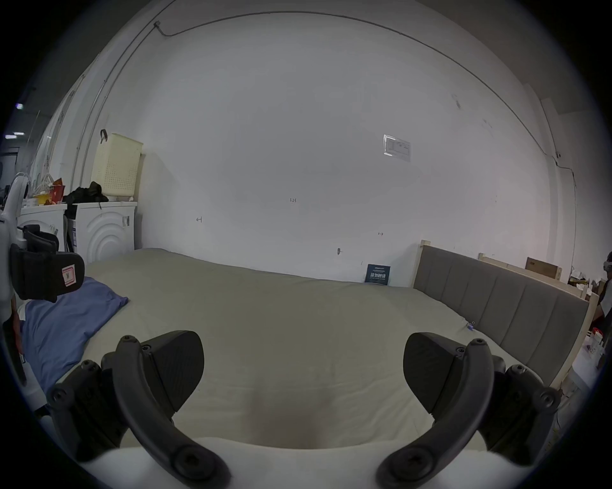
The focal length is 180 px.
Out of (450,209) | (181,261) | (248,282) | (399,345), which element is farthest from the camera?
(450,209)

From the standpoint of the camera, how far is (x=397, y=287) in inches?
43.61

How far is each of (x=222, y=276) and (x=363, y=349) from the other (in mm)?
767

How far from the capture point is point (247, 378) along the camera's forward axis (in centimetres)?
31.8

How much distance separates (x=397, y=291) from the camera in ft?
3.30

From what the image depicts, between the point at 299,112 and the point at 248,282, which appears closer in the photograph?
the point at 248,282

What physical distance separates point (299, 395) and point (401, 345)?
0.38 metres

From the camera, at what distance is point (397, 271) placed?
1.19m

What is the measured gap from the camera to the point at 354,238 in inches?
45.38

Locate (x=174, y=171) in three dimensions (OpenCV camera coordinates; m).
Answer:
(-0.983, -0.548, 1.052)

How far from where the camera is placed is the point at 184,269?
2.815ft

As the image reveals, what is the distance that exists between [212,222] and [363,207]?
1005 millimetres

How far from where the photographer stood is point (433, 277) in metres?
0.91

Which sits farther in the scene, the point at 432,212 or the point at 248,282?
the point at 432,212

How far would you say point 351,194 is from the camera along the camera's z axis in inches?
43.82

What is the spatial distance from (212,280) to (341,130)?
47.28 inches

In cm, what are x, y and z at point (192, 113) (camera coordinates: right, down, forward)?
(-88.9, -102.4, 98.2)
